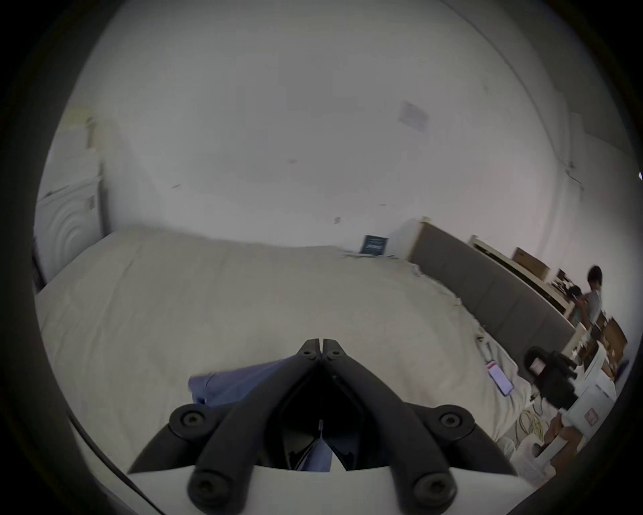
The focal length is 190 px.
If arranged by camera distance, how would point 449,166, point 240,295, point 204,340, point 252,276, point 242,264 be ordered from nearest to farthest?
point 204,340 < point 240,295 < point 252,276 < point 242,264 < point 449,166

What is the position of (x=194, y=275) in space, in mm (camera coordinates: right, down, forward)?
(-483, 64, 611)

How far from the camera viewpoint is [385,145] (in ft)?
3.166

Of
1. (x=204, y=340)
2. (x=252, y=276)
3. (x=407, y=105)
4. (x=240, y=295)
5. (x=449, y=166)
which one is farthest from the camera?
(x=449, y=166)

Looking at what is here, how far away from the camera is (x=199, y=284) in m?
0.574

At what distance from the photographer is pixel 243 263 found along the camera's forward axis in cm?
78.1

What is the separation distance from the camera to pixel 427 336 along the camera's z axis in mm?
590

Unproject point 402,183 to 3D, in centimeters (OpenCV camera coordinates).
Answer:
(51.8, -48.1, 110.3)

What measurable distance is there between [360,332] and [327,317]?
0.385ft

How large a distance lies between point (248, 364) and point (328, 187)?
3.096 ft

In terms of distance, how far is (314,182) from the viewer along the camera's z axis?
100.4 cm

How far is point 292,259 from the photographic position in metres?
0.919

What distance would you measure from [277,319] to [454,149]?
1568 mm

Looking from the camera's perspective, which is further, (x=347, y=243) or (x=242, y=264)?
(x=347, y=243)

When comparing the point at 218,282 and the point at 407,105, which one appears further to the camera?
the point at 407,105

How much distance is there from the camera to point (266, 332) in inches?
19.19

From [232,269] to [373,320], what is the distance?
1.890 ft

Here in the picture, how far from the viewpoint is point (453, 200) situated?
1237 millimetres

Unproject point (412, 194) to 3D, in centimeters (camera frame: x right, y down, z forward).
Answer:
(61.2, -43.3, 115.1)

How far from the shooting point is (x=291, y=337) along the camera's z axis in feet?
1.626

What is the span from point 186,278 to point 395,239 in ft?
4.121

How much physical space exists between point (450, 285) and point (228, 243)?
1.217 m

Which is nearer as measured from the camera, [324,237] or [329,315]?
[329,315]
